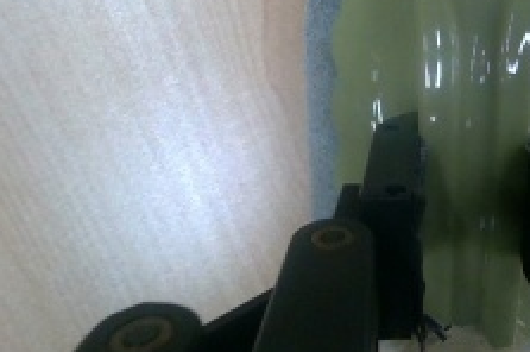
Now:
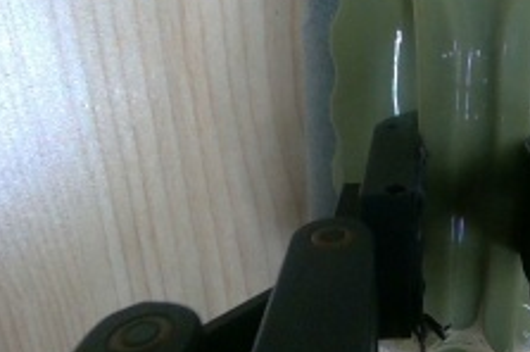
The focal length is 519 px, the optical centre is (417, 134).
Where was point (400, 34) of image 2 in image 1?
moved
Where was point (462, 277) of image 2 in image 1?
moved
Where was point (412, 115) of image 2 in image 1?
moved
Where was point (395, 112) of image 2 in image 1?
moved
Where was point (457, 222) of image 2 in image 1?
moved
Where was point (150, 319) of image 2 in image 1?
on the gripper
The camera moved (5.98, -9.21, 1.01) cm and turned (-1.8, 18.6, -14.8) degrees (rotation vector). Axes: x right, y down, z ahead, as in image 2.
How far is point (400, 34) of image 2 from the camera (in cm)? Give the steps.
Match in image 1: it moved, so can't triangulate
Estimated depth ≈ 10.1 cm
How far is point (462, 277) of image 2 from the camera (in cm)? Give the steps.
Match in image 1: it moved, so can't triangulate
Estimated depth ≈ 9.9 cm
